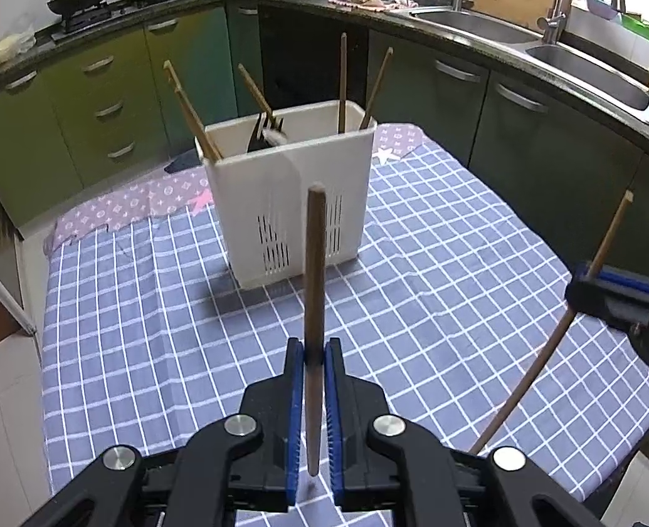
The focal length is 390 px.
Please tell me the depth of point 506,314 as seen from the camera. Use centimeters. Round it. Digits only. 37
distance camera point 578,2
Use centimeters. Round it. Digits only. 84
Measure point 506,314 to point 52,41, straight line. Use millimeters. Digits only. 1797
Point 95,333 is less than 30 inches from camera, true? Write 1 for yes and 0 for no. 1
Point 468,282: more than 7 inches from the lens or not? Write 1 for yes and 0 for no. 1
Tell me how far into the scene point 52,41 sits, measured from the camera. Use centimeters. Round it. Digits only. 111
